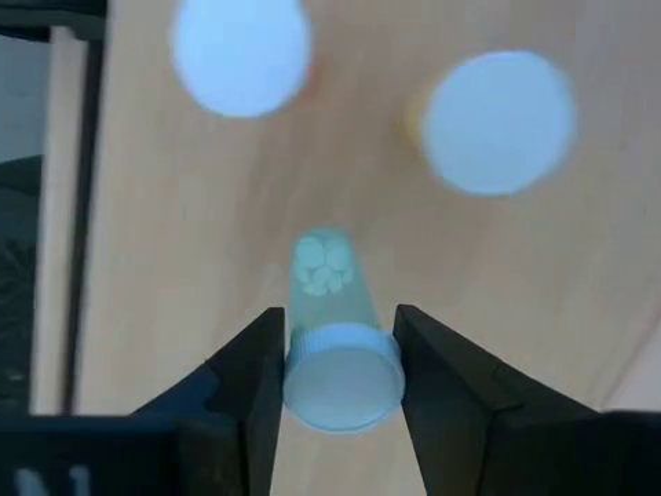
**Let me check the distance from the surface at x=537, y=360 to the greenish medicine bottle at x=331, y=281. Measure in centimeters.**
9.7 centimeters

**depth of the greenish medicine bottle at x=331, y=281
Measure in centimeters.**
11.6 centimeters

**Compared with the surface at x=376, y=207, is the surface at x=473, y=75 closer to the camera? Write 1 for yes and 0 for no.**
1

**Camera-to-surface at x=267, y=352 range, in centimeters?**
8.1 centimeters

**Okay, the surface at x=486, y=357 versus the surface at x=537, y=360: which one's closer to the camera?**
the surface at x=486, y=357

